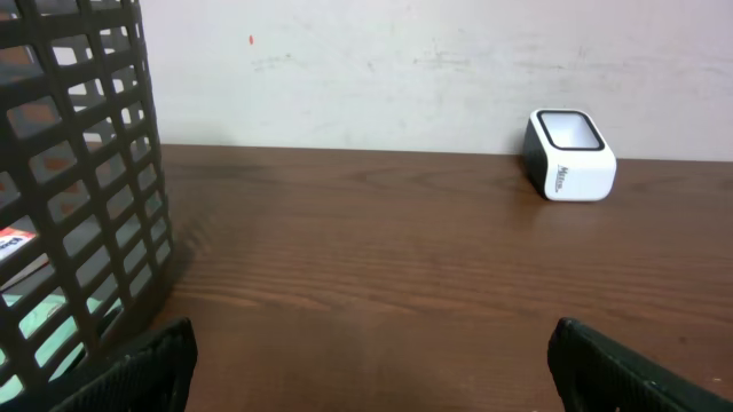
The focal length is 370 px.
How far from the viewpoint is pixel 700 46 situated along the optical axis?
508 mm

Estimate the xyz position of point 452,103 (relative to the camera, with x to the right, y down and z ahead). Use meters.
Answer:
(0.128, -0.158, 0.569)

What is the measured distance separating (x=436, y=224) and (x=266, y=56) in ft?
1.176

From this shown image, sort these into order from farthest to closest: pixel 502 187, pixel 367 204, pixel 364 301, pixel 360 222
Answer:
pixel 502 187 > pixel 367 204 > pixel 360 222 > pixel 364 301

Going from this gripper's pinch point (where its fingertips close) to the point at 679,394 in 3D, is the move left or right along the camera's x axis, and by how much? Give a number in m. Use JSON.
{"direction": "right", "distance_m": 0.050}

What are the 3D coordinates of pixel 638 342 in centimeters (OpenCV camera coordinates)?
(21.4, 10.8, 29.3)

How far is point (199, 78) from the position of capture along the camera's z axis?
0.575 meters

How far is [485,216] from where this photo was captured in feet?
1.462

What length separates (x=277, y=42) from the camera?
1.775 ft

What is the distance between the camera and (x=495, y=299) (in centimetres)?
33.2

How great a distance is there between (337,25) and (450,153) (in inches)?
10.13

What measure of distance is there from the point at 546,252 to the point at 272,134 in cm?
44.6

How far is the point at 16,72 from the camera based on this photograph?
163 mm

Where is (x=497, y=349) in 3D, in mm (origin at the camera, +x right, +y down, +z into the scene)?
(99, 111, 286)

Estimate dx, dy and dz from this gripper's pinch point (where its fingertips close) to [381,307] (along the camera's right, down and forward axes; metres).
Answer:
(0.012, 0.054, 0.228)

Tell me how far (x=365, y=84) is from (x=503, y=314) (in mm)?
389

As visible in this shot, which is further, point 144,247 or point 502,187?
point 502,187

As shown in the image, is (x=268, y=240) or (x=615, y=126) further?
(x=615, y=126)

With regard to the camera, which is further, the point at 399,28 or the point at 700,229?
the point at 399,28

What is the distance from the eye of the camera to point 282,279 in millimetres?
349

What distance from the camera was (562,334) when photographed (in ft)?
0.290

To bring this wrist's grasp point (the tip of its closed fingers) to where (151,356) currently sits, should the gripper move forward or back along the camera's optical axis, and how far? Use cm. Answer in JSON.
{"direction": "back", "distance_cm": 1.7}

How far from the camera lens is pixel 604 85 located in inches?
21.30

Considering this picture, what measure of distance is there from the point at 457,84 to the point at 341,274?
35.3cm

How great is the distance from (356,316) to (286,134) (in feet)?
1.266

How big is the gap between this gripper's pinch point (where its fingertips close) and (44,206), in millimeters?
179

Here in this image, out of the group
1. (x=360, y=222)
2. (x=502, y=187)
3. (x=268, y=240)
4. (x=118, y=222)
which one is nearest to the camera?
(x=118, y=222)
